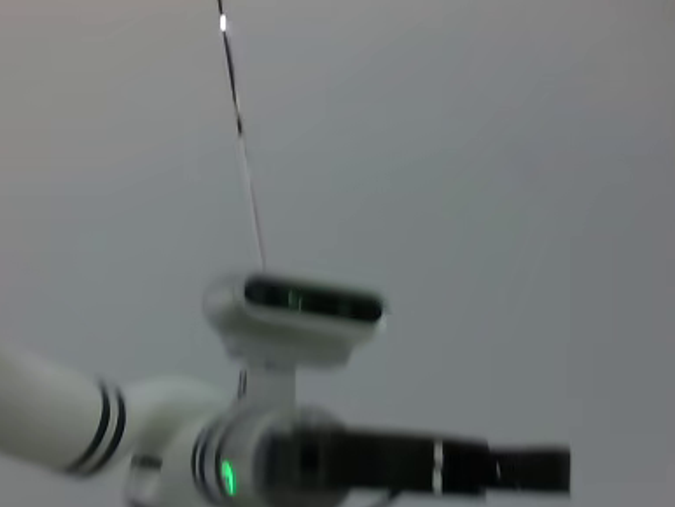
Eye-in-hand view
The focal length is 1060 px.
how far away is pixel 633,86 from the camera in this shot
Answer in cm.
approx. 95.3 centimetres
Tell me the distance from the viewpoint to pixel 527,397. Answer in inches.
approx. 35.5 inches
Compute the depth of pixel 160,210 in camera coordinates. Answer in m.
approx. 0.879 metres
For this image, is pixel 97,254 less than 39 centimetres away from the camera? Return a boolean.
false
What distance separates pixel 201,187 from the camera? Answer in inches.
approx. 34.9 inches
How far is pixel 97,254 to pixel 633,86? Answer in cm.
approx. 49.0 centimetres
